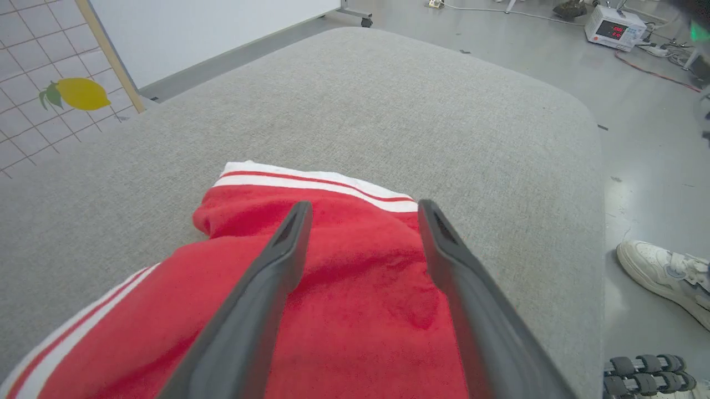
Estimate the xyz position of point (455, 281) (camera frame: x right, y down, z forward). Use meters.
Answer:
(0.027, 0.025, 0.073)

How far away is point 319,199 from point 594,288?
207mm

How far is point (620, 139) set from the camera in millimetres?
889

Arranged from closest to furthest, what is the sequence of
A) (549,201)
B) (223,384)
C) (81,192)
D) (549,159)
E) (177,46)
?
(223,384) < (81,192) < (549,201) < (549,159) < (177,46)

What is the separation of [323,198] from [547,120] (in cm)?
32.5

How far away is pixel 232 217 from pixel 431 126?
227 mm

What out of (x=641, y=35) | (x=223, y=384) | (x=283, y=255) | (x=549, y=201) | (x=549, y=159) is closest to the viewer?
(x=223, y=384)

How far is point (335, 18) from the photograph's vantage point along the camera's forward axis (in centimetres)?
149.6

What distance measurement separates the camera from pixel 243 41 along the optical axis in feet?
3.453

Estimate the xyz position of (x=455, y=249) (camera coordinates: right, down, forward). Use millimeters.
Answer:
(30, 18, 79)

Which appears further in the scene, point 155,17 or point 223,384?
point 155,17

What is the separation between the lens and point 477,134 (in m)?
0.295

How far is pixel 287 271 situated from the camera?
0.081 m

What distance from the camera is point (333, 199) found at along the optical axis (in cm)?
16.0

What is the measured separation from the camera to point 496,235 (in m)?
0.208

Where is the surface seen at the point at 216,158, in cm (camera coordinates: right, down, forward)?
(-12.0, -2.8, 23.6)

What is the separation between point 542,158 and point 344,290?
10.50 inches

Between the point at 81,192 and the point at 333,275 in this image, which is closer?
the point at 333,275

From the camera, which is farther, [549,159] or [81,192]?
[549,159]

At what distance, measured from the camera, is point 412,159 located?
0.839 ft

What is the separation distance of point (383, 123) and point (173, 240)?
0.707ft

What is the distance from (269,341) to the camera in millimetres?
68

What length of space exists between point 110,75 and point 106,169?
58.5 cm
